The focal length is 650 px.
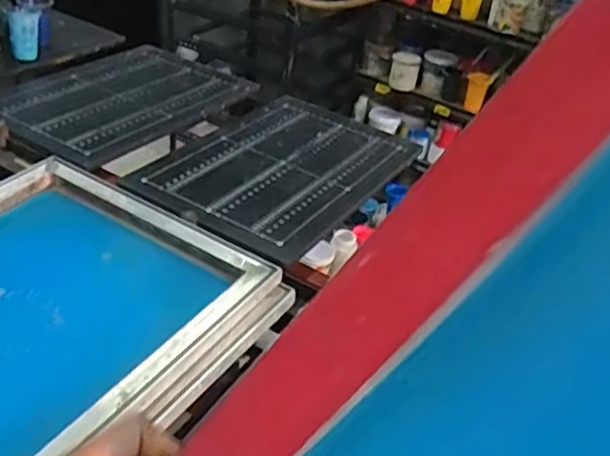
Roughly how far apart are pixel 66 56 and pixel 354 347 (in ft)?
5.141

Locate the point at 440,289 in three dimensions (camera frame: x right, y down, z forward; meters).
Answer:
(0.052, 0.024, 0.249)

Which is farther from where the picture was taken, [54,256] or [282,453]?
[54,256]

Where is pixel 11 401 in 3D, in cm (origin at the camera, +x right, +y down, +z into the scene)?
(-35.0, 20.7, 77.1)

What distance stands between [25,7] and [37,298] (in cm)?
95.6

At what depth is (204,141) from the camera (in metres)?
1.354

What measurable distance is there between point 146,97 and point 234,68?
1.417m

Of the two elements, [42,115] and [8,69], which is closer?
[42,115]

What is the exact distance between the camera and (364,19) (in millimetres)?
2287

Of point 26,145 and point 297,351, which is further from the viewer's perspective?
point 26,145

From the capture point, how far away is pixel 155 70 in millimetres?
1588

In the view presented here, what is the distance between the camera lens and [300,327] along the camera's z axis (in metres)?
0.267

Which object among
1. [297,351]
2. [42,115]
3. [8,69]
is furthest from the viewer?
[8,69]

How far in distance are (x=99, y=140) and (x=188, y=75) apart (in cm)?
37.4

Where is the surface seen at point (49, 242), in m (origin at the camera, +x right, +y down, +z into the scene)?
(-0.358, 0.020, 0.906)

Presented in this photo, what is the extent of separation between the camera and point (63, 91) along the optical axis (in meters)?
1.454

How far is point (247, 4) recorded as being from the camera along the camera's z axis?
2663mm

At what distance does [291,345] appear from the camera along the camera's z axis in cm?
27.0

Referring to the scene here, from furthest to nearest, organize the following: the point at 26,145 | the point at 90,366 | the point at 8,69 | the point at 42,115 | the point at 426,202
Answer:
the point at 8,69 > the point at 42,115 > the point at 26,145 > the point at 90,366 > the point at 426,202

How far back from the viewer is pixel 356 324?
0.258 m

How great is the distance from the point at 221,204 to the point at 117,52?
73.6cm

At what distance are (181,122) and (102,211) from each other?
0.504 m

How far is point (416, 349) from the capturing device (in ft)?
0.834
